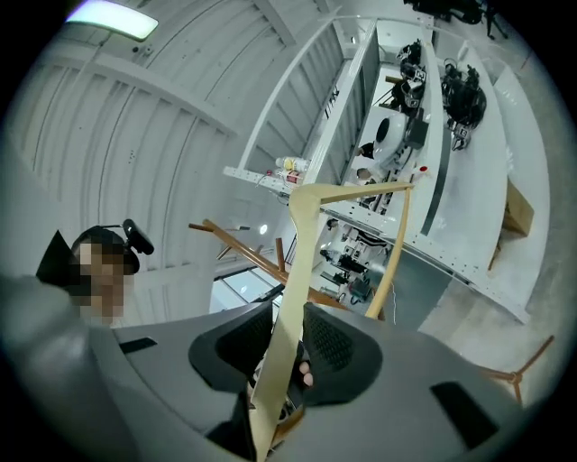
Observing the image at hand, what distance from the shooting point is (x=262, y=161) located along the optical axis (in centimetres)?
80.3

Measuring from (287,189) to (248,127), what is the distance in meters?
1.602

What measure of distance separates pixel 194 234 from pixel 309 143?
5.486 feet

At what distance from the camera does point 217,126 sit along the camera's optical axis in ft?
3.785

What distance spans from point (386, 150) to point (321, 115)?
2.430 feet

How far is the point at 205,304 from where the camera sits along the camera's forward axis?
1.985 metres

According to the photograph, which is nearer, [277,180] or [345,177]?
[277,180]

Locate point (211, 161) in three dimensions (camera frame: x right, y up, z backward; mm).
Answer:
(-895, 827, -1337)

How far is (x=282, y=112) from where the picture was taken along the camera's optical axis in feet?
2.318

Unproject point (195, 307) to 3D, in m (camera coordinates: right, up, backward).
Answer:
(-1.576, -1.245, -1.851)

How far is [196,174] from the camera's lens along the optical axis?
4.142ft

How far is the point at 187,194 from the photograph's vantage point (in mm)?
1276

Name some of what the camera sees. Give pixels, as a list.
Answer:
- pale wooden clothes hanger [306, 226]

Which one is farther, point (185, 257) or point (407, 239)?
point (185, 257)

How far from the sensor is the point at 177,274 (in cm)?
143.8

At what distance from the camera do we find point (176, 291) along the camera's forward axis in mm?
1495

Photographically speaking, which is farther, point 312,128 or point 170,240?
point 170,240

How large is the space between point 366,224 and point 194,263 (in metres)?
2.042
